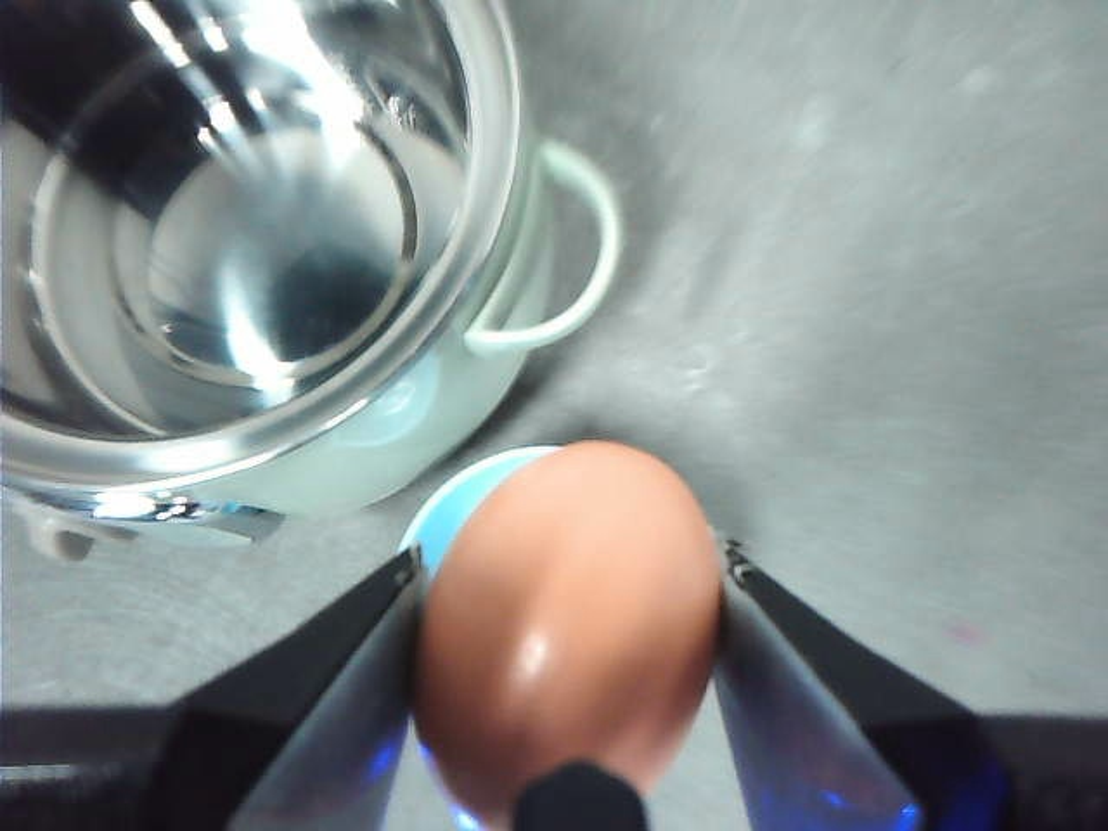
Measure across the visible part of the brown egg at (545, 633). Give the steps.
Physical size ~ 4.5 cm
Endpoints: (423, 619), (713, 654)
Size in the image = sqrt((713 - 423)**2 + (654 - 619)**2) = 292 px
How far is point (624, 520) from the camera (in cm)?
12.0
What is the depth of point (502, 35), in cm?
25.4
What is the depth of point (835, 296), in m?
0.378
